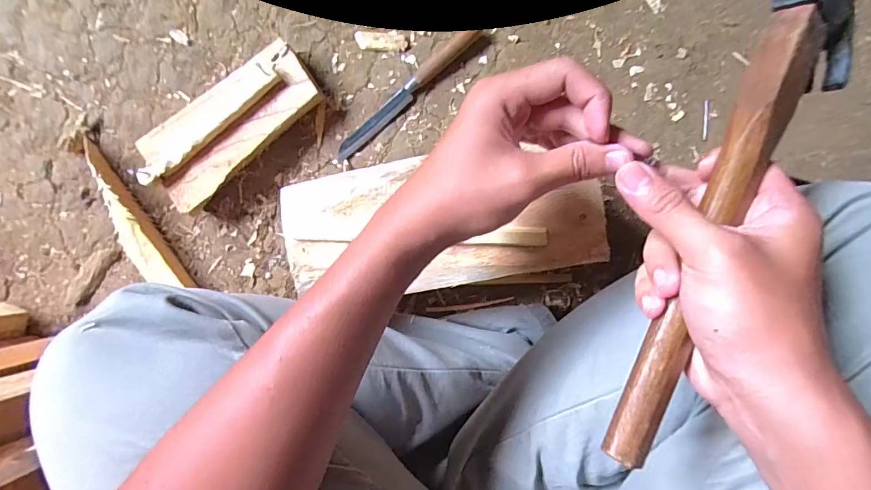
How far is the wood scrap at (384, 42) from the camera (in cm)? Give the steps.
Edges: (354, 40), (409, 42)
True size ≈ 6.3 cm
Apparent size = sqrt((409 - 354)^2 + (42 - 40)^2) = 55 px
Focal length ≈ 430 px
Depth = focal length * true size / apparent size = 430 * 6.3 / 55 = 49.3 cm
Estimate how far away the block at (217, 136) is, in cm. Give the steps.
Edges: (141, 184), (304, 66)
True size ≈ 22.1 cm
Apparent size = sqrt((304 - 141)^2 + (184 - 66)^2) = 201 px
Depth = focal length * true size / apparent size = 430 * 22.1 / 201 = 47.3 cm
